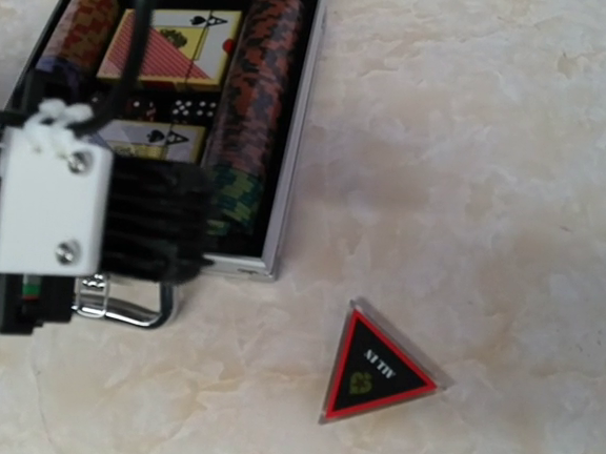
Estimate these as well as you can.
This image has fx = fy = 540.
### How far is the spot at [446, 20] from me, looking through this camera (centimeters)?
~37.6 centimeters

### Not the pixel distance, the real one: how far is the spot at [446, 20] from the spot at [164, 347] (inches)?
~11.8 inches

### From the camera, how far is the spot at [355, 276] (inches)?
~12.0 inches

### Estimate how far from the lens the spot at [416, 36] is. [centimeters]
~37.2 centimeters

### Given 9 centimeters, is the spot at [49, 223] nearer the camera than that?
no

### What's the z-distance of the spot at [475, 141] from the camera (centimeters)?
~33.5 centimeters

